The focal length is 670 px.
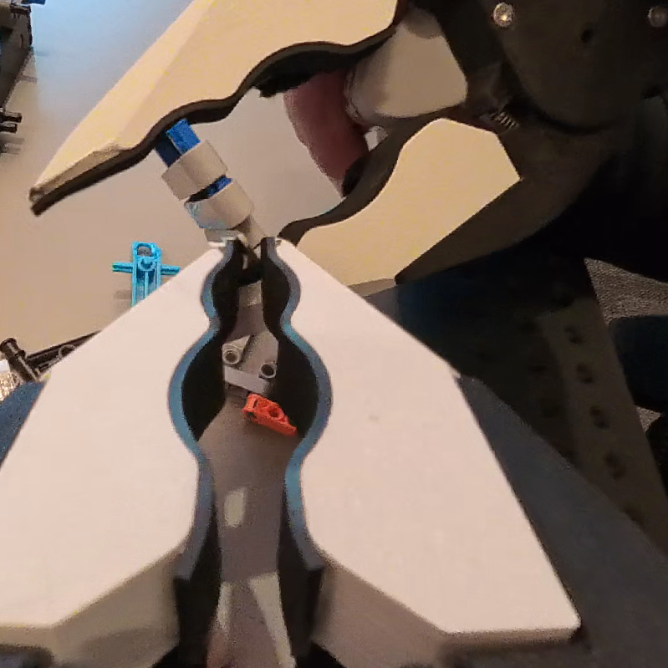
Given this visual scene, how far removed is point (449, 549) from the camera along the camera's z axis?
0.074 meters

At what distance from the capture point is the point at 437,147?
0.537 ft

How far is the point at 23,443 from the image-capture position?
0.080 m

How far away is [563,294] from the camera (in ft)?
1.076

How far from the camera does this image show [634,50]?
173 mm

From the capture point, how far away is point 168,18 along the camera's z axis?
0.416 meters

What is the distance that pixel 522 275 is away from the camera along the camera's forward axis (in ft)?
1.079

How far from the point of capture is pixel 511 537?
0.076 m

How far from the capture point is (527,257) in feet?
1.108
